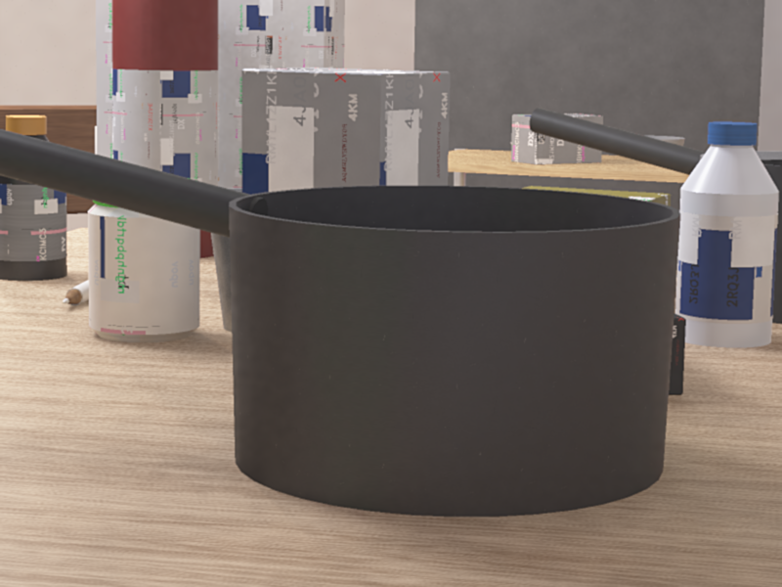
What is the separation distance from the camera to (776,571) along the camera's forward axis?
62.8cm

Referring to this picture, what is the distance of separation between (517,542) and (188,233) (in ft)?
1.485

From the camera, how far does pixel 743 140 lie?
1.068m

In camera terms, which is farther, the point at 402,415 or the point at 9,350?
the point at 9,350

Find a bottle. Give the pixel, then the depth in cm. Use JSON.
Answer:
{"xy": [31, 220], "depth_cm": 129.0}

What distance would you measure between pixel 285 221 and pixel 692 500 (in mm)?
206

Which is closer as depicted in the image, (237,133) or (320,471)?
(320,471)

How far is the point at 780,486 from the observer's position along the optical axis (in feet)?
2.446

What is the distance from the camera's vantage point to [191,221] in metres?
0.806

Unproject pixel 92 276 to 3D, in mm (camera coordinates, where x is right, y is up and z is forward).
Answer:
(-183, 11, 1060)

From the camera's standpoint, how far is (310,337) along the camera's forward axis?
698 mm

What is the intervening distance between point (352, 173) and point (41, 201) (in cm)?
42.0

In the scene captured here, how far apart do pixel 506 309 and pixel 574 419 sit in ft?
0.183

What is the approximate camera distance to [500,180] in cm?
348.7

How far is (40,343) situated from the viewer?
104.6cm

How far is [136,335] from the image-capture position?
1049 millimetres

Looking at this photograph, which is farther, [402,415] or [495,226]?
[495,226]

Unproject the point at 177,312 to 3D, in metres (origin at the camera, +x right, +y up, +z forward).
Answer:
(-0.131, -0.012, 1.056)
